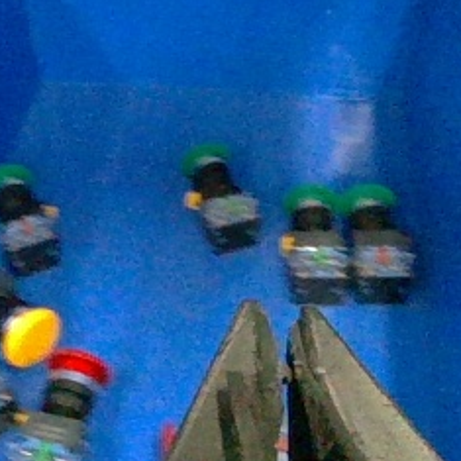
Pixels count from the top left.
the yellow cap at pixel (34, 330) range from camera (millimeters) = 457
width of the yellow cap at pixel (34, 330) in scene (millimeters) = 33
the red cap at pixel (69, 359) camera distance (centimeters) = 43.0
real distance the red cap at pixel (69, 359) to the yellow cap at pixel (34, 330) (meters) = 0.038
